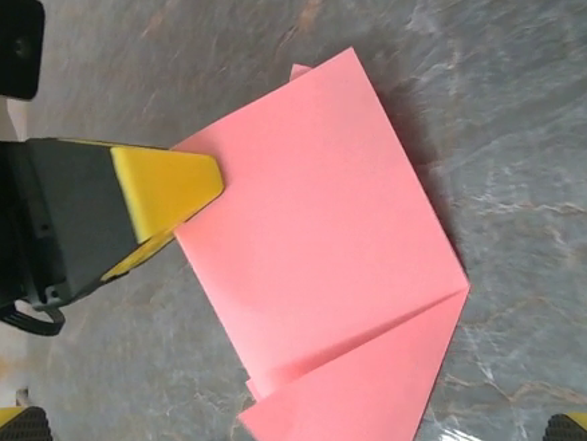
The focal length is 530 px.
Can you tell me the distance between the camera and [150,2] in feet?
1.204

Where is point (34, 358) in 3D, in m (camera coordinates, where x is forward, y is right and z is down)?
(0.647, -0.325, 0.173)

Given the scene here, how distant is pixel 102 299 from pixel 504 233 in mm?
375

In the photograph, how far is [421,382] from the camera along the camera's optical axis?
187 mm

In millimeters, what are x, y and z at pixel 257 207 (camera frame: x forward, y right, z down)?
(202, -14, -5)

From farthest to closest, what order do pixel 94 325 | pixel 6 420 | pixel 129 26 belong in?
pixel 94 325
pixel 129 26
pixel 6 420

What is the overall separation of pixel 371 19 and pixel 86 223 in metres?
0.134

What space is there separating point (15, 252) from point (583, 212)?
0.634 feet

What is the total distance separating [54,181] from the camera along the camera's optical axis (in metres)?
0.189

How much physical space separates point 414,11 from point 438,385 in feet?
0.443

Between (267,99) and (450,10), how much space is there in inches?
2.81

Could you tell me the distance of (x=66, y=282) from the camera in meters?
0.196

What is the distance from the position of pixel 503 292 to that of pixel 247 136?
4.21 inches

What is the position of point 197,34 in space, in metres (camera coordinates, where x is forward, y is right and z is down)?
(0.316, -0.057, -0.111)

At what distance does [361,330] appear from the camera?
0.193 meters

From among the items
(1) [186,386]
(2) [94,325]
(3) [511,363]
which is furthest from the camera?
(2) [94,325]

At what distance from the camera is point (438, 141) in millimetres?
184

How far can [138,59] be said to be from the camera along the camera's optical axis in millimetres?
385

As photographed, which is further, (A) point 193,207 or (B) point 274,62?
(B) point 274,62

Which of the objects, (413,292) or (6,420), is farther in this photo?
(413,292)

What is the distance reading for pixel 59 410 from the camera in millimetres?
564

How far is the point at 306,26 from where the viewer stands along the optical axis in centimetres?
23.9

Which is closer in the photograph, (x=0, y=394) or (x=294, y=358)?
(x=294, y=358)
